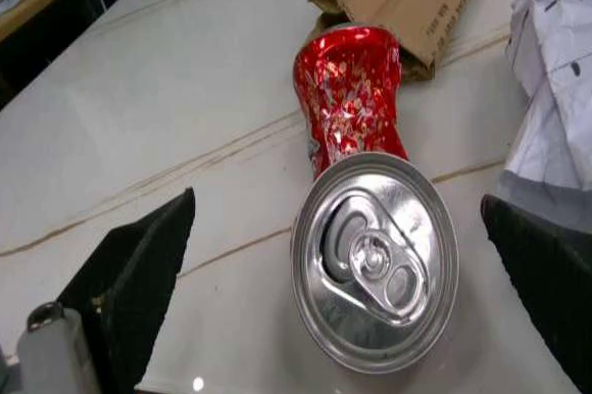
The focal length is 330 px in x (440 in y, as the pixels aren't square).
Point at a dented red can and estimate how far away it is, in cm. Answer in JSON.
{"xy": [347, 70], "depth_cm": 15.8}
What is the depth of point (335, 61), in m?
0.158
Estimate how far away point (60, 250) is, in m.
0.218
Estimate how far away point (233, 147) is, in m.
0.225
